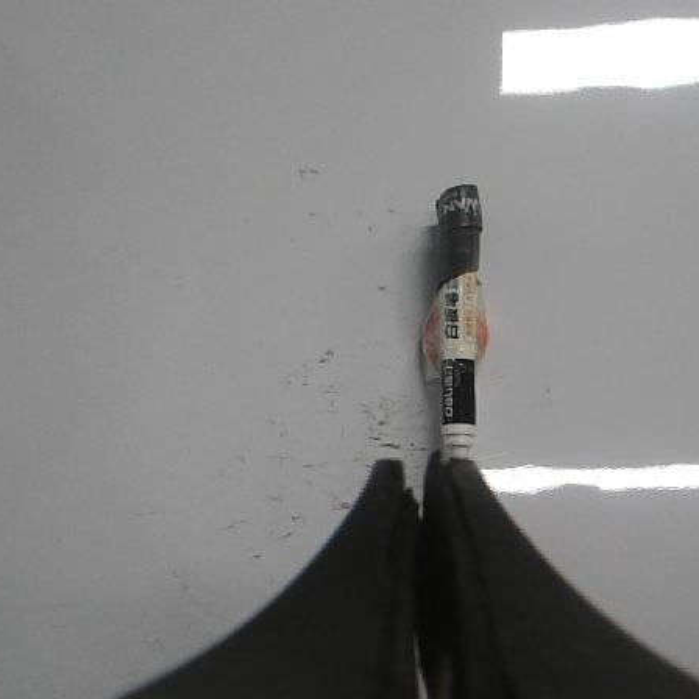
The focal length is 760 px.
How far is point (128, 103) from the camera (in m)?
0.378
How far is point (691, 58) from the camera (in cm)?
38.5
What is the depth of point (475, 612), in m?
0.079
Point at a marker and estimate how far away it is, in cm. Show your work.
Pixel: (456, 334)
Edge pixels: (426, 322), (486, 322)
Span in pixels = 486 − 426 = 60 px
True span ≈ 2.6 cm
Distance from the camera = focal length × true span ÷ span in pixels = 760 × 2.6 ÷ 60 = 32.9 cm
